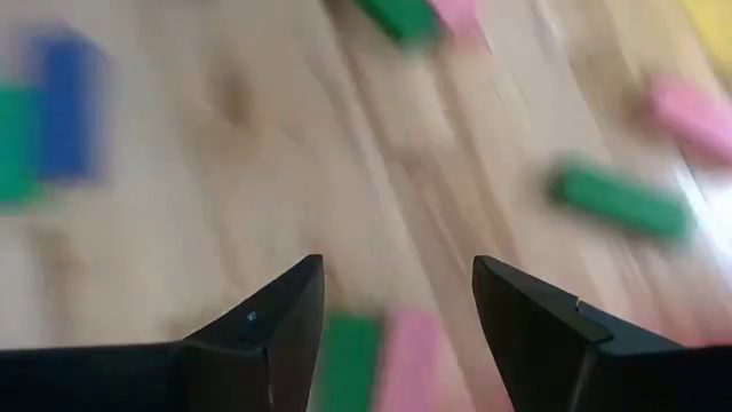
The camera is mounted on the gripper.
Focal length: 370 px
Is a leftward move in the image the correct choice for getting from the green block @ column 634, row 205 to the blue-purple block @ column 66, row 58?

yes

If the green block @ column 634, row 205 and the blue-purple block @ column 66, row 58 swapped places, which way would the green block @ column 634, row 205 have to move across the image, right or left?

left

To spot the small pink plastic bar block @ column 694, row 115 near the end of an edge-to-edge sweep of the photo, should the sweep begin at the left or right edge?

left

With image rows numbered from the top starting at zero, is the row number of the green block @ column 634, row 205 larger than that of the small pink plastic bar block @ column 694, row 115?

yes

